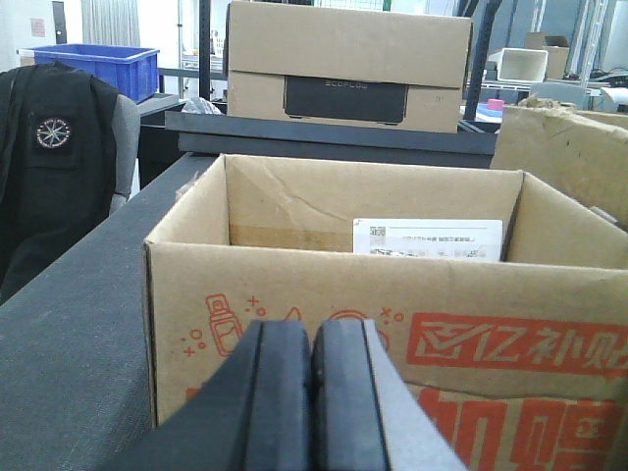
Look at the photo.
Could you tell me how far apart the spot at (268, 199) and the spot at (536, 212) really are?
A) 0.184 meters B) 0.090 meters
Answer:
A
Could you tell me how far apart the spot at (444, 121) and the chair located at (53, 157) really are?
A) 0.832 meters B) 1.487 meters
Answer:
A
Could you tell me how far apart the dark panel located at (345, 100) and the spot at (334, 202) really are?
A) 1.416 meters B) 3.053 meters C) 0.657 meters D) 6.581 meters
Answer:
C
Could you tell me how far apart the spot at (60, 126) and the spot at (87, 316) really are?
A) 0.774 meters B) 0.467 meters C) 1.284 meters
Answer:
A
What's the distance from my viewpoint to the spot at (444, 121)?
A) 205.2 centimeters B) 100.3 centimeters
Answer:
B
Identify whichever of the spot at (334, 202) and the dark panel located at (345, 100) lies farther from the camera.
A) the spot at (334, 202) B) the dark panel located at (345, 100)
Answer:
B
